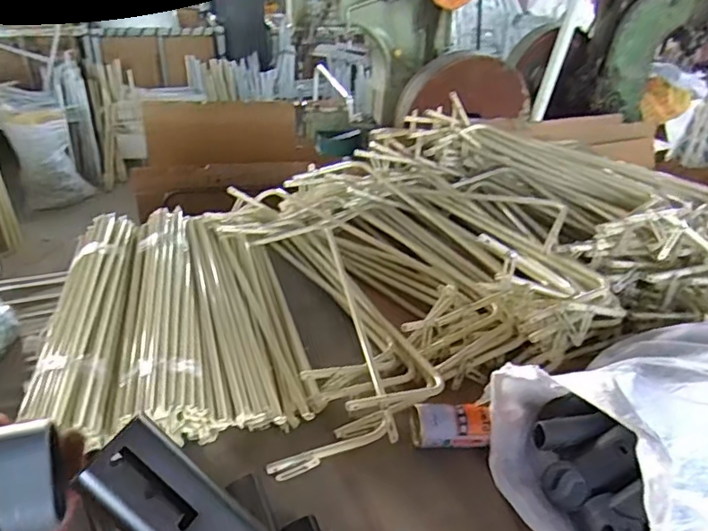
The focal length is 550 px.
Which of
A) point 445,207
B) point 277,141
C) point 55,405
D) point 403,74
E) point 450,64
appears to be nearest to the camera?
point 55,405

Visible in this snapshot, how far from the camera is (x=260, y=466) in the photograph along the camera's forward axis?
2.688 ft

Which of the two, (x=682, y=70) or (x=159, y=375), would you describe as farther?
(x=682, y=70)

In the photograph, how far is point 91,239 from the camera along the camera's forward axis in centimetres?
125.7

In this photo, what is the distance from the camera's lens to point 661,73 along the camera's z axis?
218.4 centimetres

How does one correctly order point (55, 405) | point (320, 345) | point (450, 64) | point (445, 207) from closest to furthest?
1. point (55, 405)
2. point (320, 345)
3. point (445, 207)
4. point (450, 64)

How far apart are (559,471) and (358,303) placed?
47.8 centimetres

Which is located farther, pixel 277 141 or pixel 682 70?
pixel 277 141

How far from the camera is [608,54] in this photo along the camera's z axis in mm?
2070

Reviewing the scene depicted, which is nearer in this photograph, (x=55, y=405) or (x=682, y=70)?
(x=55, y=405)

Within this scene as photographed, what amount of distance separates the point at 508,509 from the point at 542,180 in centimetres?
89.5

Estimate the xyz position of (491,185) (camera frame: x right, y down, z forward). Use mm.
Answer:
(366, -211, 1493)

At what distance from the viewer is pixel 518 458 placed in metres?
0.846

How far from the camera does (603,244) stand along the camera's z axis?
109.5cm

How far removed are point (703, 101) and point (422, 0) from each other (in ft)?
5.015

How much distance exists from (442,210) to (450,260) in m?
0.217

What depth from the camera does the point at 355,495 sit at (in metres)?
0.782

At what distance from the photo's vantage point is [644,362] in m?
0.752

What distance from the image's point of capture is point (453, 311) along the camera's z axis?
1010mm

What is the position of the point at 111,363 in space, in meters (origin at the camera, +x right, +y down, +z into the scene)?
(-0.405, 0.164, 0.903)

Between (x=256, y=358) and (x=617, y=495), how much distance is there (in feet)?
1.949

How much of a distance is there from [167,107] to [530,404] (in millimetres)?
2149

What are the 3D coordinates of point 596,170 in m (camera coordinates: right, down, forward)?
(0.580, -0.226, 1.353)
